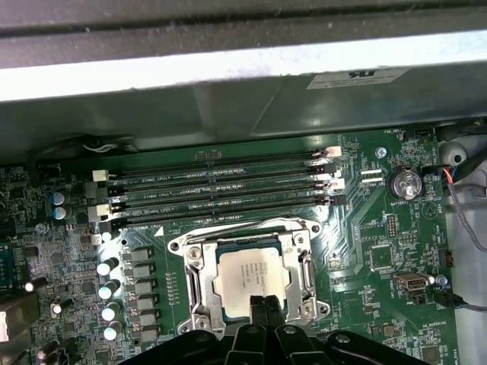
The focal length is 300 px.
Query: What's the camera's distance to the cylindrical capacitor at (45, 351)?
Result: 7.1 inches.
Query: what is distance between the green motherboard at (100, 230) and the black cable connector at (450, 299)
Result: 9.1 inches.
